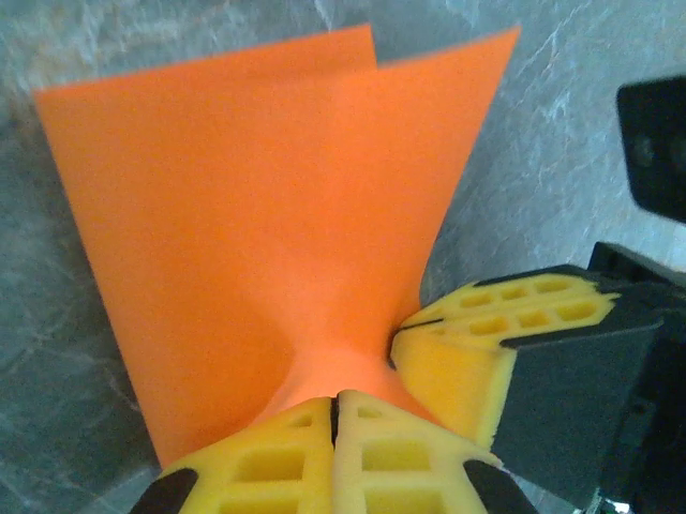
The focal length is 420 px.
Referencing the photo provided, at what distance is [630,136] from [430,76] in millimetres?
66

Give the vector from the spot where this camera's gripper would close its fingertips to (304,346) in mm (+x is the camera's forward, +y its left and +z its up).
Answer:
(12, 9, 13)

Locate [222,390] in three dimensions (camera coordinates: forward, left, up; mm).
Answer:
(89, 24, -28)

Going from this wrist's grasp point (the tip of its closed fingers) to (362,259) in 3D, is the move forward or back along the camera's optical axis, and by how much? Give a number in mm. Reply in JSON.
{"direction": "forward", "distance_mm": 17}

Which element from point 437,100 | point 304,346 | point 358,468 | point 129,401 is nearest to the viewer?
point 358,468

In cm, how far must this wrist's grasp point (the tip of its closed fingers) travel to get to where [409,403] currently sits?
5.7

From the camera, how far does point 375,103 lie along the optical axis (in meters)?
0.10

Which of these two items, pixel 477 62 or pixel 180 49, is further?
pixel 477 62

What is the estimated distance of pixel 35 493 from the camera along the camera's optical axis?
7.5cm

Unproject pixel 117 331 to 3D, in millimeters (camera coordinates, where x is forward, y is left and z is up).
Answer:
(76, 40, -13)

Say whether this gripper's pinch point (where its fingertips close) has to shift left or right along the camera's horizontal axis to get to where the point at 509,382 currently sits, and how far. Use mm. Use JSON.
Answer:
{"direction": "right", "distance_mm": 44}

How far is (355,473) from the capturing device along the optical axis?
6.0 centimetres

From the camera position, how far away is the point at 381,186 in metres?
0.11

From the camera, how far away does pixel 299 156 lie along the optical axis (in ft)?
0.29

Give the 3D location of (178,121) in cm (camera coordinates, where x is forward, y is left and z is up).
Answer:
(7.2, 2.7, 2.3)

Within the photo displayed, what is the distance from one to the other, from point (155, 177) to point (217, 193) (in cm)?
1.1

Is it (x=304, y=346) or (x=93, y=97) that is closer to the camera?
(x=93, y=97)

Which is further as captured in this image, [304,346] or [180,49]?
[304,346]

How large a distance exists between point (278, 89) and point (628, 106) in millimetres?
110

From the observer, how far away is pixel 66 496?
0.257 ft

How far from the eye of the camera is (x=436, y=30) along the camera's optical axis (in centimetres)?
13.0

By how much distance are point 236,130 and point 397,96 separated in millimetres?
51

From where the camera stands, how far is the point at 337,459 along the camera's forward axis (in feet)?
0.21

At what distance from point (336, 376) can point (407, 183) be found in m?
0.06

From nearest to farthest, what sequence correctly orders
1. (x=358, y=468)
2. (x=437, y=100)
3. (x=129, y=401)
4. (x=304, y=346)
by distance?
(x=358, y=468) < (x=129, y=401) < (x=304, y=346) < (x=437, y=100)

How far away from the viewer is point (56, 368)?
7.4 centimetres
